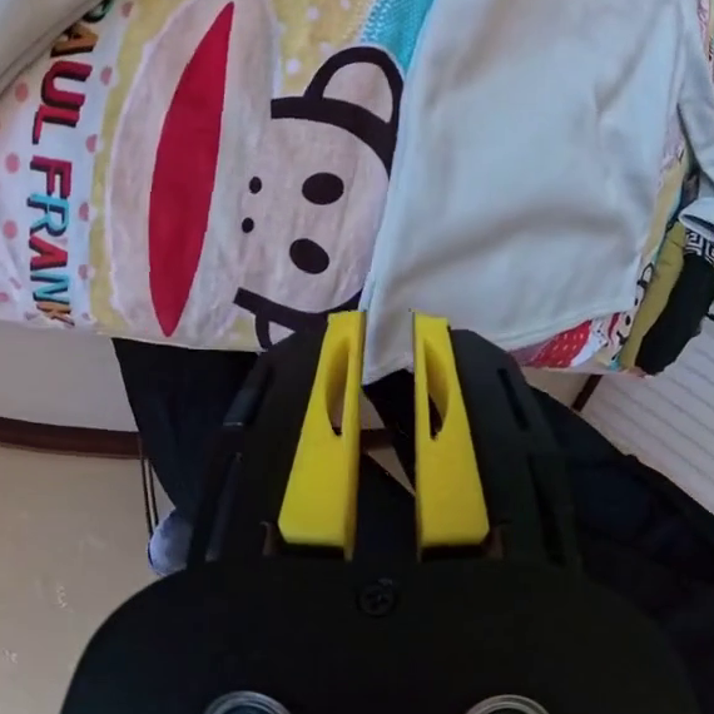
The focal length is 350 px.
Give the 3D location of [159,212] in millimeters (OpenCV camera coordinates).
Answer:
(-87, -60, 134)

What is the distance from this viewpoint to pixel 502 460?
0.242 ft

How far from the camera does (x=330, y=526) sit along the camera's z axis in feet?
0.217

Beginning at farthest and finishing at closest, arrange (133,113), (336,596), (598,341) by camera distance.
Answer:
(598,341) > (133,113) > (336,596)

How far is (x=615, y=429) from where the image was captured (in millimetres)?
2024

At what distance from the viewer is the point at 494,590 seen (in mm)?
49

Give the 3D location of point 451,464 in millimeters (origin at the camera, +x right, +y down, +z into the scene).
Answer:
(20, 24, 75)

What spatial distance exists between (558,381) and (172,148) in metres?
2.271

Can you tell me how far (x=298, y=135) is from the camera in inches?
5.61

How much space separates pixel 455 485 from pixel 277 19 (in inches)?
7.30

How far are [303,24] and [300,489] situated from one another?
18.1 centimetres

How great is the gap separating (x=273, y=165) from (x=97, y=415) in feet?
2.915

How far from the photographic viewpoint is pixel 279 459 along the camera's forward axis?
0.256 feet

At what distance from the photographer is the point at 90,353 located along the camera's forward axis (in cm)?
66.6

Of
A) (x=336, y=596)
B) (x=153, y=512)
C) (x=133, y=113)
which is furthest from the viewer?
(x=153, y=512)

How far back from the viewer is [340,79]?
5.34 inches

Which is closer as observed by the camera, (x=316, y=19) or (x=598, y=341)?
(x=316, y=19)

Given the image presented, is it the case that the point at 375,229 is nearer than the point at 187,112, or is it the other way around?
the point at 187,112

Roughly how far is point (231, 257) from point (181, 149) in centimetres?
5.5

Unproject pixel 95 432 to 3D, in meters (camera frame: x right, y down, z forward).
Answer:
(-0.671, 0.205, 0.768)

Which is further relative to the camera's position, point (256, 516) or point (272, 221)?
point (272, 221)

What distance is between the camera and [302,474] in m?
0.075

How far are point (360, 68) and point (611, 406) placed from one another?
8.669 feet
